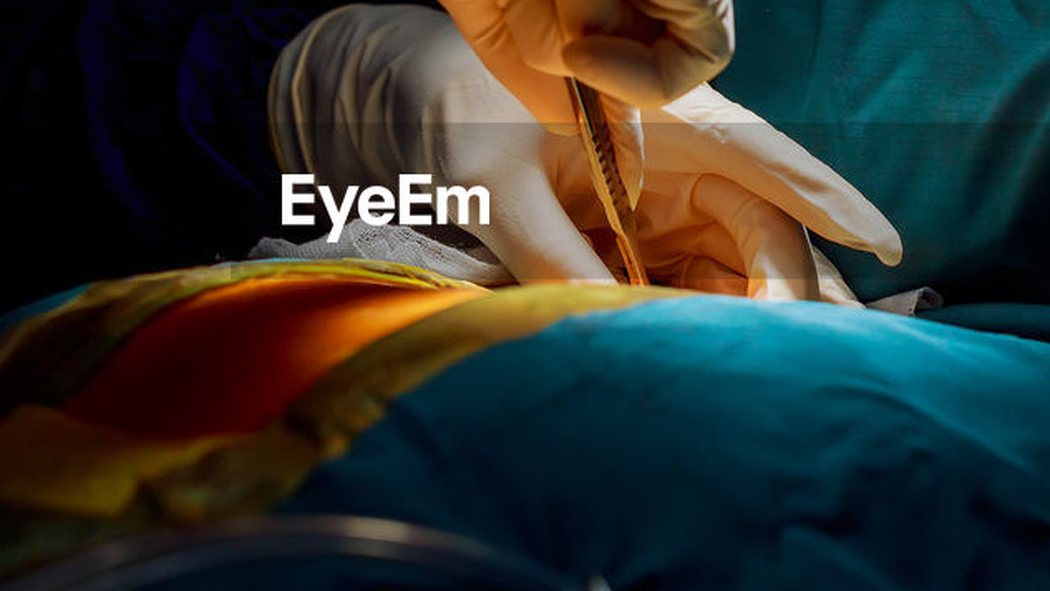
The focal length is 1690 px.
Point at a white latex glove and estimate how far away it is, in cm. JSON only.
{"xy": [541, 175], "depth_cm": 50.8}
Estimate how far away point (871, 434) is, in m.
0.302
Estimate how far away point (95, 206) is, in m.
0.493
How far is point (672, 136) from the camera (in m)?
0.501
